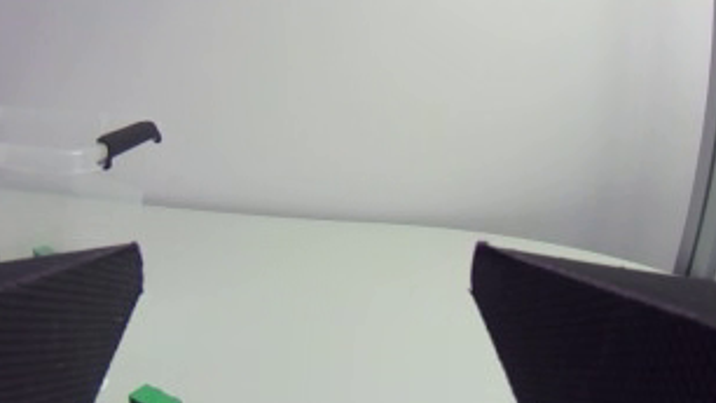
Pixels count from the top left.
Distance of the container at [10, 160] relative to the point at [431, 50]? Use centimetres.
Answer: 61.1
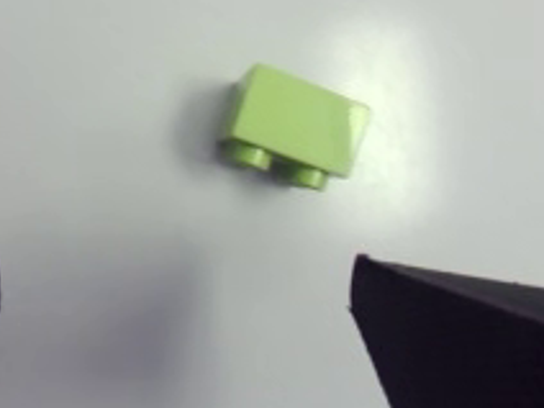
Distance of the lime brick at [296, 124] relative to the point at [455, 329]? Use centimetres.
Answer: 7.6
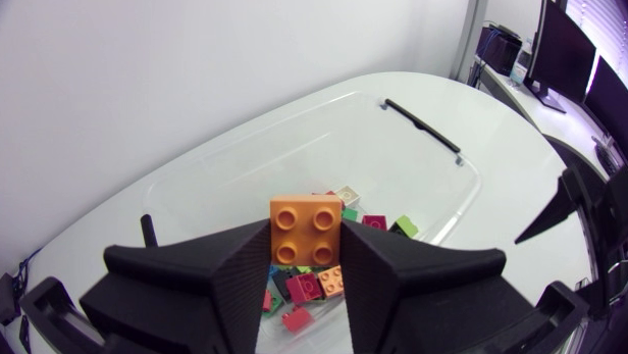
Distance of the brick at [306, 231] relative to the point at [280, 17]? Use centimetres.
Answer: 47.5
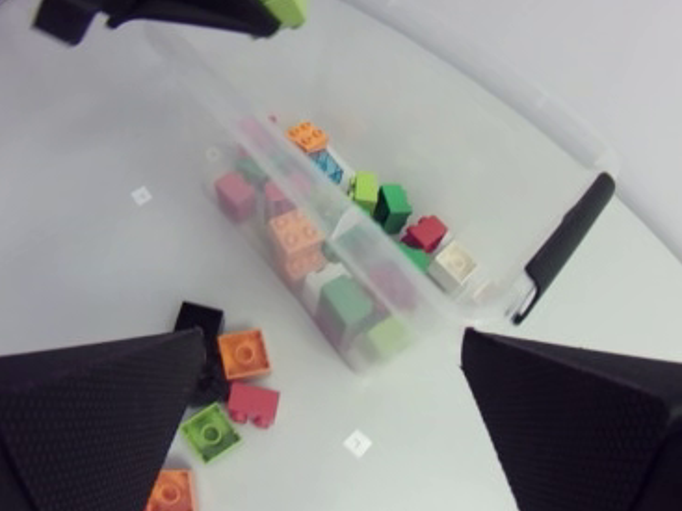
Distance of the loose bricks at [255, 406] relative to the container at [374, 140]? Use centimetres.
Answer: 25.1
